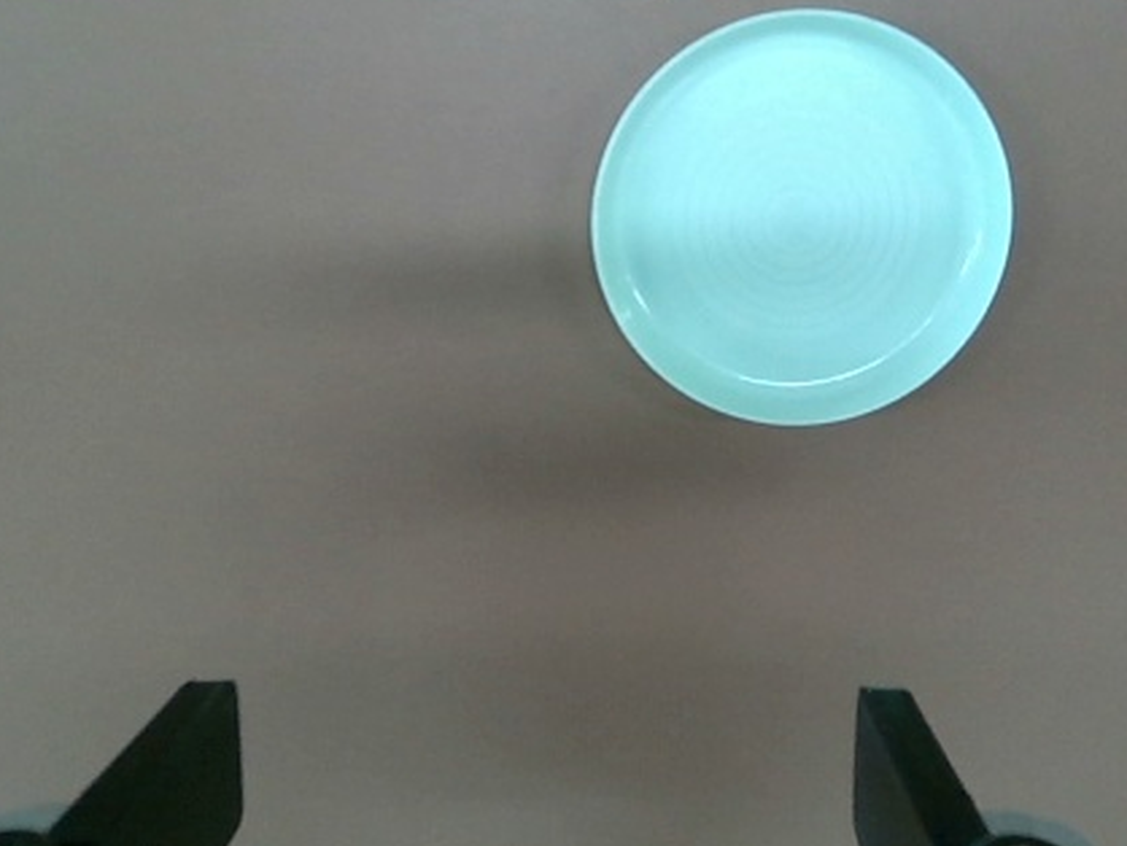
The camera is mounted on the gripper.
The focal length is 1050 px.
camera fixed. does the plate at (804, 189) move left or right to get centred horizontally? left
Does the plate at (804, 189) measure wider than 0.4 meters? Answer yes or no. no
